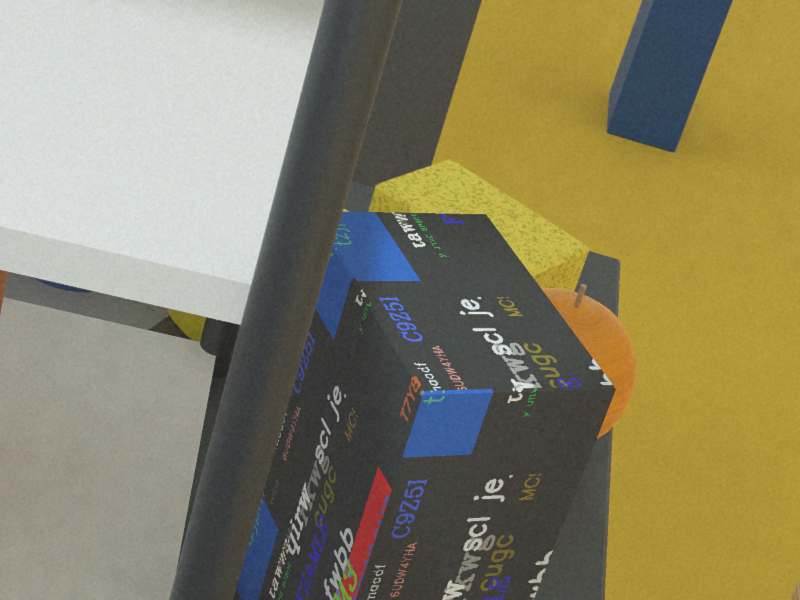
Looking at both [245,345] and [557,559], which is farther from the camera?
[557,559]

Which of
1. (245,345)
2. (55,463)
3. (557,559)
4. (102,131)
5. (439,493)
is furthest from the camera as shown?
(557,559)

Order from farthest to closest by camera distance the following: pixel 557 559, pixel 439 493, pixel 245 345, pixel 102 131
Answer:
pixel 557 559, pixel 439 493, pixel 102 131, pixel 245 345

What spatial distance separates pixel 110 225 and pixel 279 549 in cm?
23.4

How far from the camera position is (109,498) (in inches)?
26.48

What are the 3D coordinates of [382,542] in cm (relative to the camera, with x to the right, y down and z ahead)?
(-0.5, 7.1, 56.0)

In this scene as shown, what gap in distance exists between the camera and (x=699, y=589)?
88.69 inches

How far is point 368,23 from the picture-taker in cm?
36.6

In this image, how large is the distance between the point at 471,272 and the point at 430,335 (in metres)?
0.043

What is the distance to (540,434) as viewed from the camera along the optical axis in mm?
558

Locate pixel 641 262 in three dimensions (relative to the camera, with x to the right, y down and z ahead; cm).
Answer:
(36.7, -5.7, 289.5)

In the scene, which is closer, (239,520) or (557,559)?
(239,520)

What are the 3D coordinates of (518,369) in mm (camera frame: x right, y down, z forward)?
(34, 20, 553)

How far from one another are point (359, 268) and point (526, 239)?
0.936ft

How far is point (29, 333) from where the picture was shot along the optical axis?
743 mm

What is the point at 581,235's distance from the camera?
2.918 meters

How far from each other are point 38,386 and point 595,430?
0.804 ft

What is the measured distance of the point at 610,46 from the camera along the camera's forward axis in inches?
140.81

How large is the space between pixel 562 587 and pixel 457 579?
0.142 m

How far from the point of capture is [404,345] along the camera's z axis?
1.796ft

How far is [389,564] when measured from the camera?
566mm

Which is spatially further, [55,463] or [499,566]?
[55,463]

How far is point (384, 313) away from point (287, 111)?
99 mm
